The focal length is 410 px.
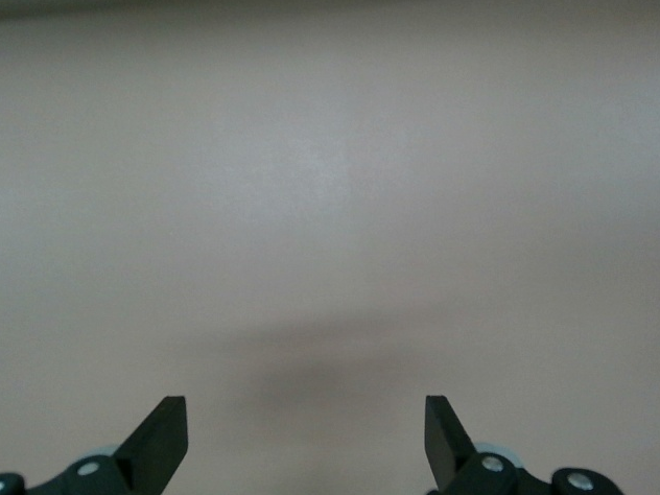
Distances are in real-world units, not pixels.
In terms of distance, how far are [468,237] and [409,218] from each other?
0.087 meters

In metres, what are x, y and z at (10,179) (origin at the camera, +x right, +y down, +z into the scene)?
(-0.429, -0.092, 0.544)

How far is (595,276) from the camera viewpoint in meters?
0.569

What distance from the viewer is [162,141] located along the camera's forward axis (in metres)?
0.545

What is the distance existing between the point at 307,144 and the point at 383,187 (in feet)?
0.388

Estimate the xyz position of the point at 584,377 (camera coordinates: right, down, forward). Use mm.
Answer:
(370, 189, 579)

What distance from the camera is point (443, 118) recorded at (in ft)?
1.773

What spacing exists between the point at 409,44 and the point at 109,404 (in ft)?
2.134

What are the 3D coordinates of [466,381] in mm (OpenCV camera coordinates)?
(196, 194, 578)

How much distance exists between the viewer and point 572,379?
1.900 feet

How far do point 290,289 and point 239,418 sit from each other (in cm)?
20.3

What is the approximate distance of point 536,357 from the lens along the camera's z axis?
1.890 ft

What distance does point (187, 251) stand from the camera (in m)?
0.558

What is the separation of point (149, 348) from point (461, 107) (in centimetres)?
54.3

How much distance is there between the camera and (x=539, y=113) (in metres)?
0.547

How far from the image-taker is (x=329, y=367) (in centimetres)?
57.6

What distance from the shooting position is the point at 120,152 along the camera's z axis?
54.6 centimetres

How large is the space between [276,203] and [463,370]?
0.356m
